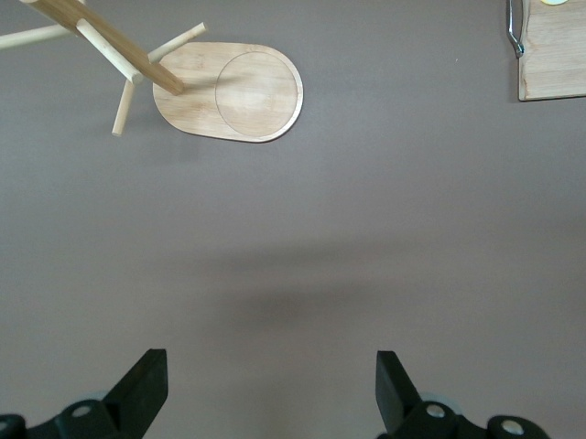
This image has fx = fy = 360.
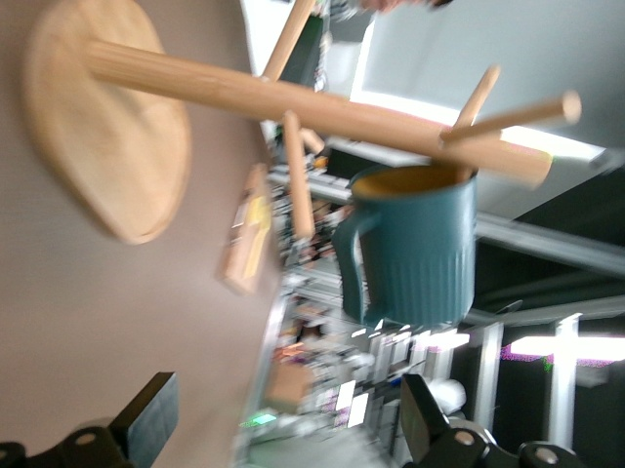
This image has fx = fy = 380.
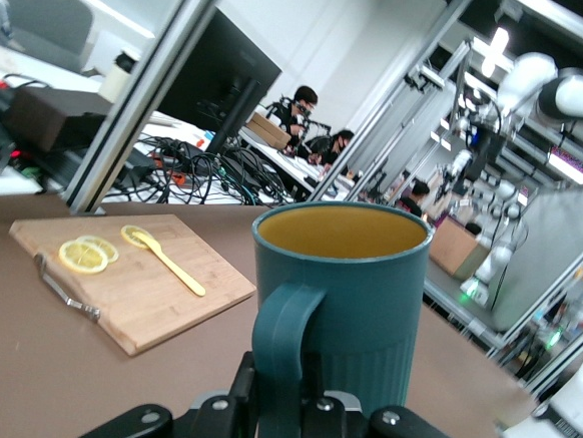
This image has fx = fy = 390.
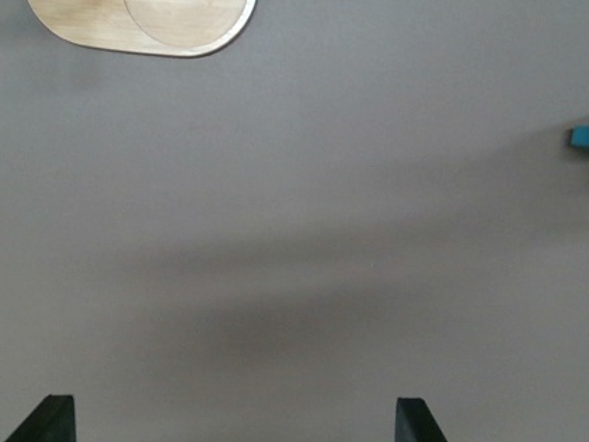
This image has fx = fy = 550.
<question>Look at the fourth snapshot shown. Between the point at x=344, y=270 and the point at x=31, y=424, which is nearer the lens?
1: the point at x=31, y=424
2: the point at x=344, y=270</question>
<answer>1</answer>
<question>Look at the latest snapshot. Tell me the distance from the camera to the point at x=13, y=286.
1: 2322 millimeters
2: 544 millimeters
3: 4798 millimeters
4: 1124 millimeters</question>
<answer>2</answer>
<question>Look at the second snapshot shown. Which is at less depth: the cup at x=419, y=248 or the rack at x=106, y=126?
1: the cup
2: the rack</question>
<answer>1</answer>
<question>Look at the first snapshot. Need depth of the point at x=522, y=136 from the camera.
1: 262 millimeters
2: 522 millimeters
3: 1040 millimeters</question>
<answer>2</answer>
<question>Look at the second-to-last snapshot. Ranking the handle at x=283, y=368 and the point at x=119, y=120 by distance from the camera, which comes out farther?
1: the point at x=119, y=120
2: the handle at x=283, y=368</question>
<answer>1</answer>
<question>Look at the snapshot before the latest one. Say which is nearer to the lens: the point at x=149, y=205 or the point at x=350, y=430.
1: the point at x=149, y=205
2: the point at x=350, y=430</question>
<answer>2</answer>
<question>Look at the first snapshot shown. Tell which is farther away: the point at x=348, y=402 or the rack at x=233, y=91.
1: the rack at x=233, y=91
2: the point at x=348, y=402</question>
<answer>2</answer>
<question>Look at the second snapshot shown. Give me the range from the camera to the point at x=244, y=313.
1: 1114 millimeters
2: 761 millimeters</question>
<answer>1</answer>
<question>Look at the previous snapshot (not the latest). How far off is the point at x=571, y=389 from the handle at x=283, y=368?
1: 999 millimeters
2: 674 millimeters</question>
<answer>1</answer>
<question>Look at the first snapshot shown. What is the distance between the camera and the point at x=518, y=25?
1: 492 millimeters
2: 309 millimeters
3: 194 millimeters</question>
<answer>1</answer>
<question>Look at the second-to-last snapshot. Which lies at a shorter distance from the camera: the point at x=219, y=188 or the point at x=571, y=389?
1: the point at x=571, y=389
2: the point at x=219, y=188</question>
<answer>1</answer>
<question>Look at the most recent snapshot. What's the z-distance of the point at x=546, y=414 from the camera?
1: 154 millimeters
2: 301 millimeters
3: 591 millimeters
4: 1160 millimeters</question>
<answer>3</answer>
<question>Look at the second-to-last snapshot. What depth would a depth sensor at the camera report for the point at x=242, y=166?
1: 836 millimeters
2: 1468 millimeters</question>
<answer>2</answer>
